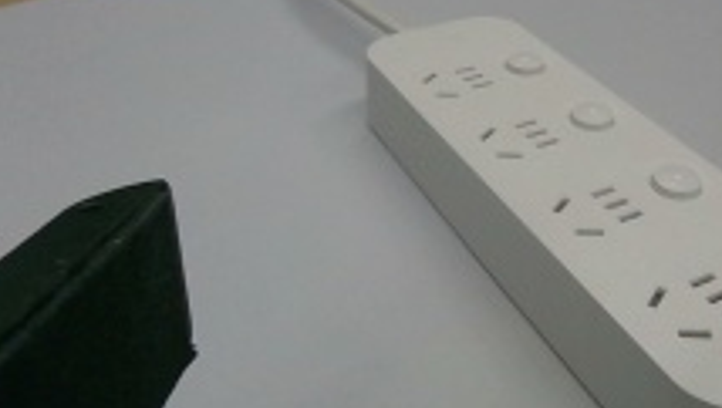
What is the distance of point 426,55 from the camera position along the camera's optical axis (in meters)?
0.310

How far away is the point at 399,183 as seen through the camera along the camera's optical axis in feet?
0.951

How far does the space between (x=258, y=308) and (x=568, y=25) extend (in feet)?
0.877

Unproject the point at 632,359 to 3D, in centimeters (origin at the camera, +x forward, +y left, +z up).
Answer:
(17.3, -6.7, -3.8)

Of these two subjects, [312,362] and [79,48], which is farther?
[79,48]

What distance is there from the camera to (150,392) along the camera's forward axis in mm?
89

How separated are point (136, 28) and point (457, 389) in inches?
13.00

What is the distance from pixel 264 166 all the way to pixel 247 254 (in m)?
0.057

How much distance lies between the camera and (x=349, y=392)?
0.206m

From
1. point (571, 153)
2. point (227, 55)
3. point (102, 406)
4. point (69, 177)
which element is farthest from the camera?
point (227, 55)

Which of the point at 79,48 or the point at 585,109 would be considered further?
the point at 79,48

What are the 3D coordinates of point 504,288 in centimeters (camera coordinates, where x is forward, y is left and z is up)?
(23.0, -4.6, -2.7)

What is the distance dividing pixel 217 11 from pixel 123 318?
0.404 m

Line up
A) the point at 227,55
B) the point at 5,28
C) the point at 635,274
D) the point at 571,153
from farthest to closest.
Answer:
the point at 5,28
the point at 227,55
the point at 571,153
the point at 635,274

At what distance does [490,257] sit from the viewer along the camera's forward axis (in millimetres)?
236

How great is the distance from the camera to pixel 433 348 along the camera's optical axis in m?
0.216

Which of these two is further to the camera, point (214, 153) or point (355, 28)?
point (355, 28)

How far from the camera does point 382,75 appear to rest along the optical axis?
0.984ft

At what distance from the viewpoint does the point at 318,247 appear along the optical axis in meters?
0.261

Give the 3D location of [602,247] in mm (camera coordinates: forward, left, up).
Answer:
(202, -69, -12)

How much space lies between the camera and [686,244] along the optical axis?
0.654 feet

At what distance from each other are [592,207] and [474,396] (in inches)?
2.66

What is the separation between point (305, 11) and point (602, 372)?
0.325 meters
